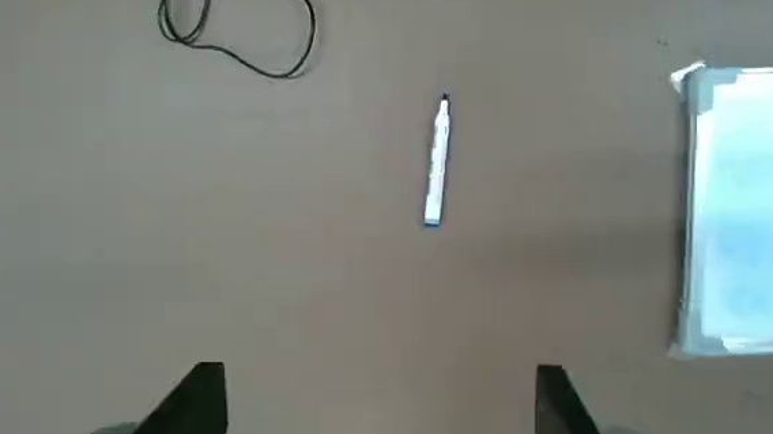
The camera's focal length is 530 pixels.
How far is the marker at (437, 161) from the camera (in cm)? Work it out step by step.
Actual size ≈ 13.8 cm
Edge pixels: (431, 226), (444, 95)
Size in pixels = sqrt((444 - 431)^2 + (226 - 95)^2) = 132 px
Distance from the camera = focal length * actual size / size in pixels = 530 * 13.8 / 132 = 55.4 cm
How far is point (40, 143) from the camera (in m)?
0.57
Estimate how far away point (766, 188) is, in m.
0.54
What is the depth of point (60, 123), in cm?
56.8
